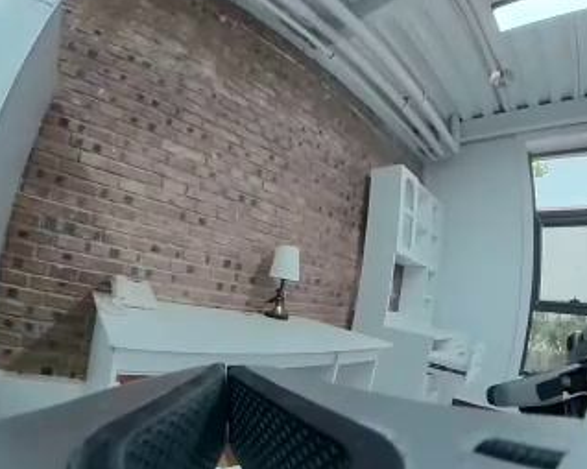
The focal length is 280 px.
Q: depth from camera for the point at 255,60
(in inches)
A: About 59.4in
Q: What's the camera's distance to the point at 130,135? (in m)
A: About 1.003m
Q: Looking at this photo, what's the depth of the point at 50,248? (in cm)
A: About 78.1cm
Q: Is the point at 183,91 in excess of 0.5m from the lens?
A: Yep
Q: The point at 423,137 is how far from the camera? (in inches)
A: About 111.5in
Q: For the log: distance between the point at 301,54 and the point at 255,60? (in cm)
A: About 47.8cm
